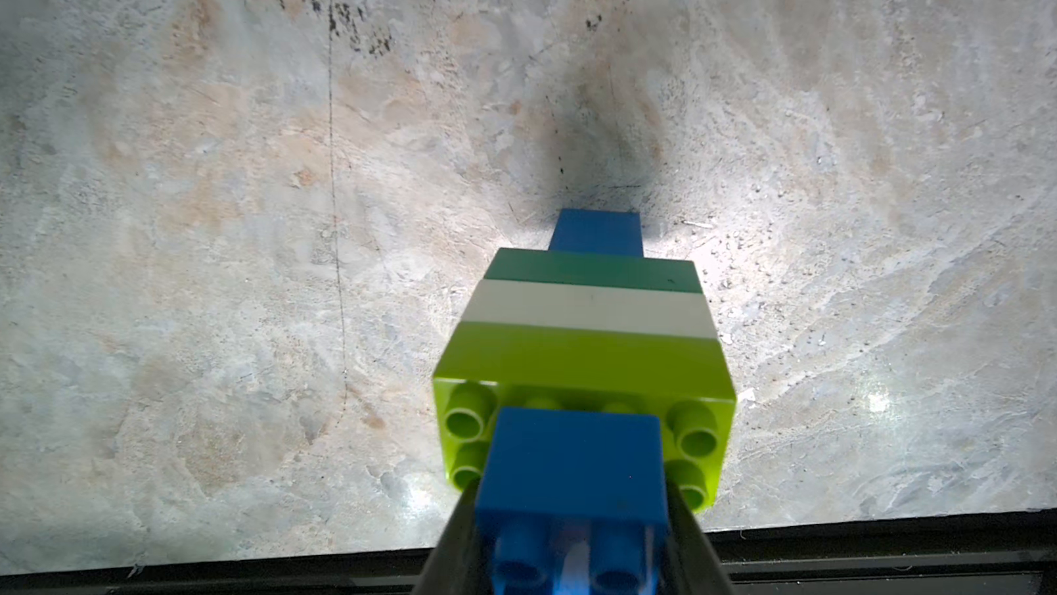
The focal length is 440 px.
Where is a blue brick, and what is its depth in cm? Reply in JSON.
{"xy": [571, 499], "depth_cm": 7.3}
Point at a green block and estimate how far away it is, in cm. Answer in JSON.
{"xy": [505, 365], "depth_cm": 9.4}
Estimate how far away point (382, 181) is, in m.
0.177
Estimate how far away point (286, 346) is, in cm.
21.6
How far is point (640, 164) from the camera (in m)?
0.167
